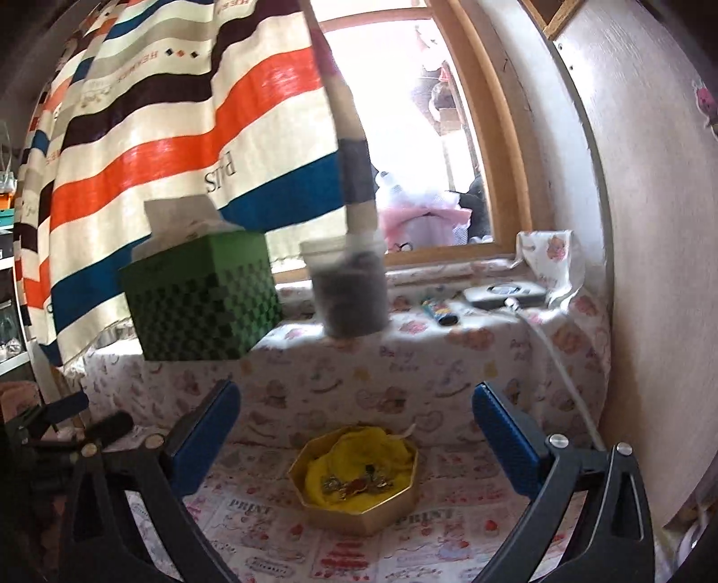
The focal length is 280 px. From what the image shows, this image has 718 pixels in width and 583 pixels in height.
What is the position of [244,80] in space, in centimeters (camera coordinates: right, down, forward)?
(-13.3, -26.1, 22.5)

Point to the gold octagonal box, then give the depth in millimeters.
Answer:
(359, 516), 166 millimeters

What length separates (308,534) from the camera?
0.178m

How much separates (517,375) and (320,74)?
376 mm

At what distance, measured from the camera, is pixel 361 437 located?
0.272m

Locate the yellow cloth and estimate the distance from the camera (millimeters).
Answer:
(355, 453), 266 millimeters

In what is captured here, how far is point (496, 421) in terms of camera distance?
0.262 feet

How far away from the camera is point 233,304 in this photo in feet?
0.867

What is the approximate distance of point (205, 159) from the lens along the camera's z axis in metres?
0.357

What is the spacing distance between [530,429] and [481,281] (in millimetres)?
301

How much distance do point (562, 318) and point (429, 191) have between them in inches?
11.47

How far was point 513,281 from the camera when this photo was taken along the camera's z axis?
1.041ft

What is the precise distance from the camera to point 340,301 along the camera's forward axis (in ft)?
0.904

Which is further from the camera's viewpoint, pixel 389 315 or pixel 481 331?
pixel 389 315

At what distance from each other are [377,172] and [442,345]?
0.316 metres

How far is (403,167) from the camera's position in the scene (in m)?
0.417

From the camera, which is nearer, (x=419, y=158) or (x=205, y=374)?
(x=205, y=374)

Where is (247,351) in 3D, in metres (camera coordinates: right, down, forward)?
(-0.120, 0.054, 0.280)

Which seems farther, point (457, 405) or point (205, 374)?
point (205, 374)

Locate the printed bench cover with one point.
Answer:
(431,552)
